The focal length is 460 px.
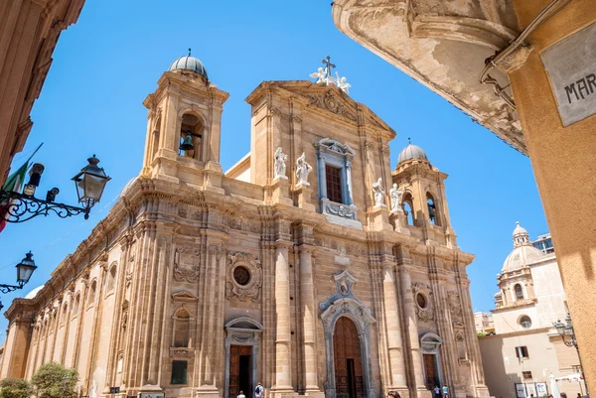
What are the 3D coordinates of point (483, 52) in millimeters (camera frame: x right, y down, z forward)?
(2133, -1693, 5336)

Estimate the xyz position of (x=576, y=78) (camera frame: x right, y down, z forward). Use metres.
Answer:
(2.34, -1.01, 3.89)

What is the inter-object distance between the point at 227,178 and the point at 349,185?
267 inches

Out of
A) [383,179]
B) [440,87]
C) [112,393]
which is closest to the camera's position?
[440,87]

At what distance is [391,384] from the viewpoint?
66.9 ft

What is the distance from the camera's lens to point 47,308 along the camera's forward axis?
32938 millimetres

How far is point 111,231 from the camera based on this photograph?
66.8 ft

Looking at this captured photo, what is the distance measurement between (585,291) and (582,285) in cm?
5

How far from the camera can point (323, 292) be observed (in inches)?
805

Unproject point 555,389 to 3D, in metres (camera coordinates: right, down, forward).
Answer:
(13.62, 10.08, 24.48)

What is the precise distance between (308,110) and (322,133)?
1379mm

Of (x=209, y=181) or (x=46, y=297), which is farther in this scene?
(x=46, y=297)

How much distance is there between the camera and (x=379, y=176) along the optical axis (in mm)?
25500

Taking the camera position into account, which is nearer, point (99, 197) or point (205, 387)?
point (99, 197)

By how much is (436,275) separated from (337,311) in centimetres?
770

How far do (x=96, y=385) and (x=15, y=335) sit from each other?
82.8 ft

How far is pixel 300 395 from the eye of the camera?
1745 centimetres

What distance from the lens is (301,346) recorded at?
61.0ft

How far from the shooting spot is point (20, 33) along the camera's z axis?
15.8 ft

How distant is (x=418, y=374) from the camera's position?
21312mm

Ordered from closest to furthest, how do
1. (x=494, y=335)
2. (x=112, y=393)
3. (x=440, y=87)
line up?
(x=440, y=87)
(x=112, y=393)
(x=494, y=335)

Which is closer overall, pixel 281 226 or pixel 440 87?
pixel 440 87

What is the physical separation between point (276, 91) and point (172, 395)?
14035 millimetres
